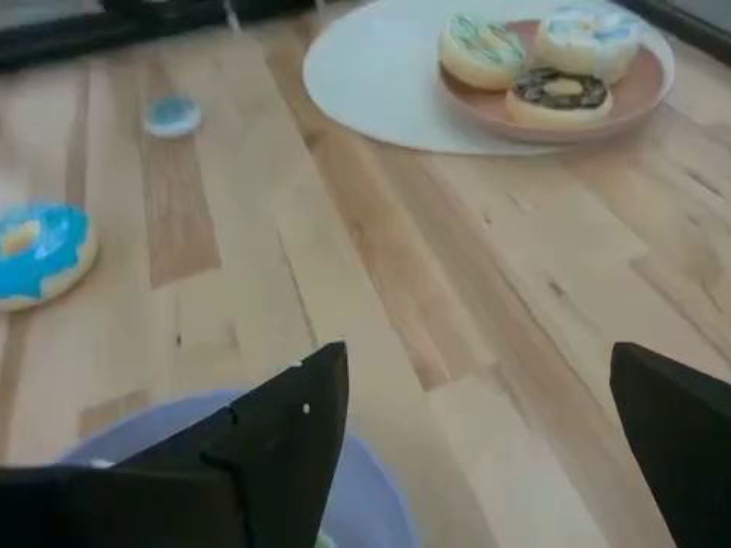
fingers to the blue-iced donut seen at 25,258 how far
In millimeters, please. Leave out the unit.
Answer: 333
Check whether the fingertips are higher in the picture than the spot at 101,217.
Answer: no
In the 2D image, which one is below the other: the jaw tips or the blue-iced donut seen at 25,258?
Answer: the jaw tips
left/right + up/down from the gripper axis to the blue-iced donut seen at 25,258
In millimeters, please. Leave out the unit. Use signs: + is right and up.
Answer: (-267, -41)
